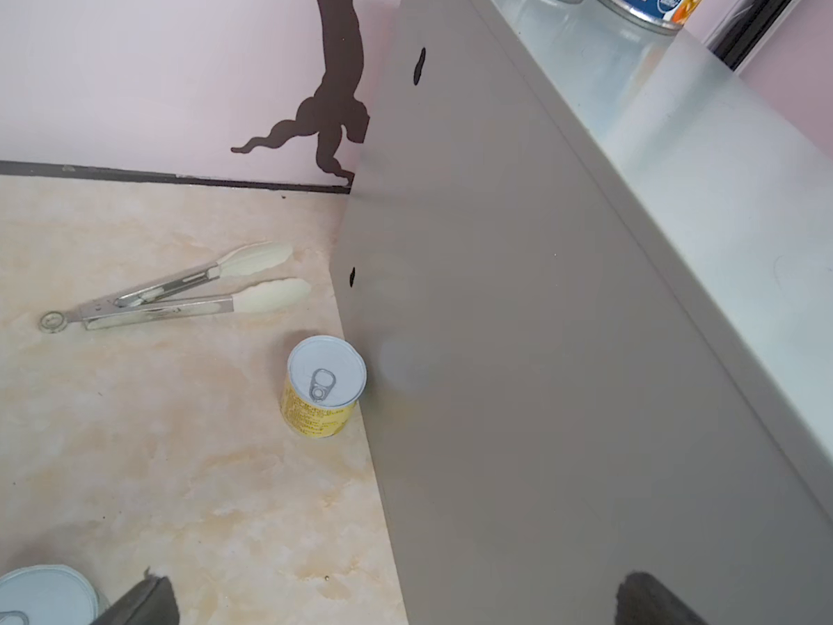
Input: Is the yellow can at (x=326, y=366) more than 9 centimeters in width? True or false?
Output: false
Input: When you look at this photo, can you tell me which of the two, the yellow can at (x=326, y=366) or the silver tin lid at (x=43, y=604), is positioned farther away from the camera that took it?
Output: the yellow can
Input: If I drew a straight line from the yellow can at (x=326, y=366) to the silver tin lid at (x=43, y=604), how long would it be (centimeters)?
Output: 25.1 centimeters
